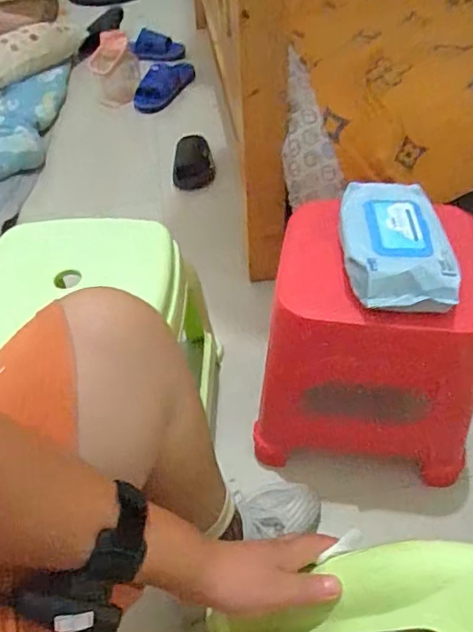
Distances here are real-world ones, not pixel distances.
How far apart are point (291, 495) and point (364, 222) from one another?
0.385 metres

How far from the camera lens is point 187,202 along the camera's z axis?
136.3 centimetres

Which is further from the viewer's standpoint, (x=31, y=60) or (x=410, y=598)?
(x=31, y=60)

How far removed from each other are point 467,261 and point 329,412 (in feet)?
0.998

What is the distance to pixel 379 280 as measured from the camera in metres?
0.577

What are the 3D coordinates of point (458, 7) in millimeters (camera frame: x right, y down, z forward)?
(509, -707, 1278)

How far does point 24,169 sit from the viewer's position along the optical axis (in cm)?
140.5

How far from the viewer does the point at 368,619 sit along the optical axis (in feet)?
1.225

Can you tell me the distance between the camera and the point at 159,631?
0.631 metres

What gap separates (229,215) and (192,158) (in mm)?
349

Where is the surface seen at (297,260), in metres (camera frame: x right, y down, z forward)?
(0.074, -0.067, 0.652)

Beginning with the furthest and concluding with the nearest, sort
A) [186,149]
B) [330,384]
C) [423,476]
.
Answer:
[186,149] → [423,476] → [330,384]

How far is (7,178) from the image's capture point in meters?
1.359

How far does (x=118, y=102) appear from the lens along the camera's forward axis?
1.818m

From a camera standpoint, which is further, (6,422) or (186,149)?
(186,149)

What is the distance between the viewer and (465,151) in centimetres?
93.0

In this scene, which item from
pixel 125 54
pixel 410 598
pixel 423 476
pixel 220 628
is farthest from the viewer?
pixel 125 54

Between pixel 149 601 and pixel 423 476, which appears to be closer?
pixel 149 601

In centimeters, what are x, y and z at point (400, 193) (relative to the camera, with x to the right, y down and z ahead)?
(20.2, -15.1, 67.4)

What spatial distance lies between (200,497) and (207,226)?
0.894 m

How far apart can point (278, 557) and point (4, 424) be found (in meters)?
0.225

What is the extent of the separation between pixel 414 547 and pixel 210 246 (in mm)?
972

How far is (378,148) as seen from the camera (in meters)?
0.925
